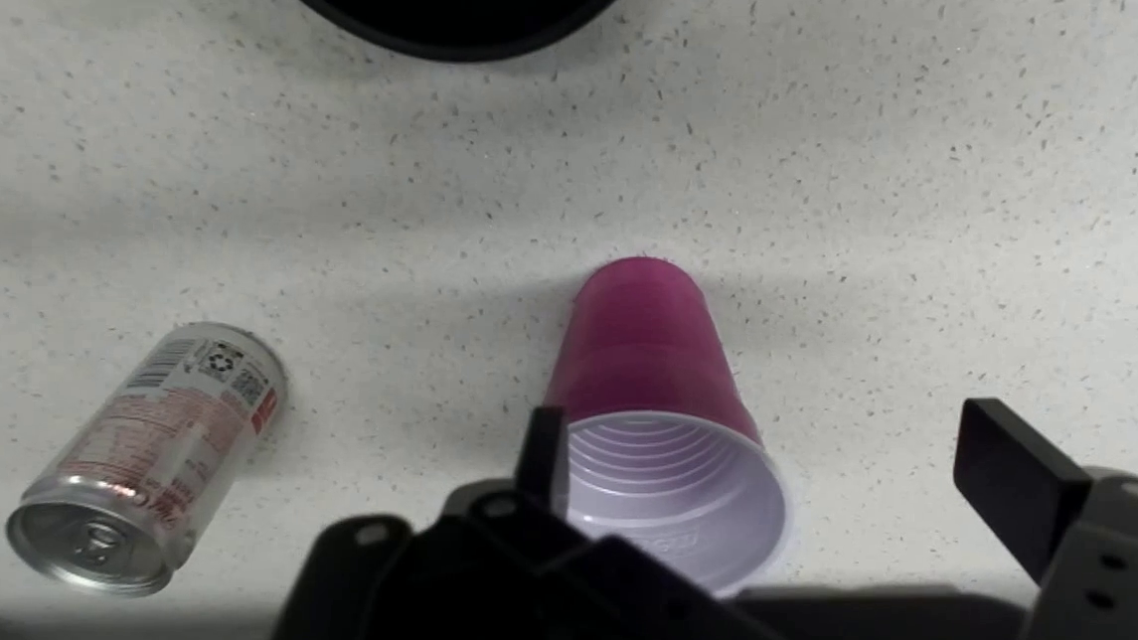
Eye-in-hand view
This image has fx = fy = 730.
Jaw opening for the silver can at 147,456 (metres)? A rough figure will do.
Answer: I'd put it at 0.06 metres.
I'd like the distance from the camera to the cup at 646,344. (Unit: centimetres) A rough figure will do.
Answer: Its depth is about 24 centimetres.
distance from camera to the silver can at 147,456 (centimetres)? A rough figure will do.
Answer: Roughly 26 centimetres.
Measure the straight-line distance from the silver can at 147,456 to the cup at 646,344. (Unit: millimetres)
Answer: 185 millimetres or so.
